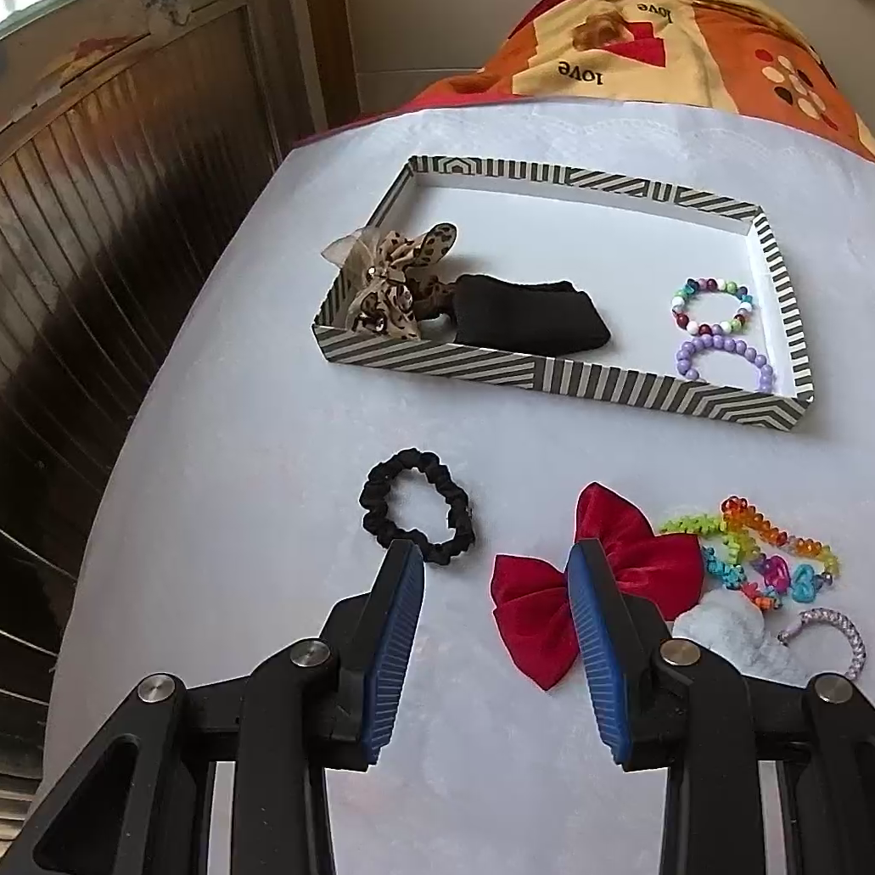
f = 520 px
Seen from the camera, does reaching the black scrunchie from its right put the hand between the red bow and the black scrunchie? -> Yes.
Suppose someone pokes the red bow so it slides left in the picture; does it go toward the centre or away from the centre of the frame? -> Toward the centre.
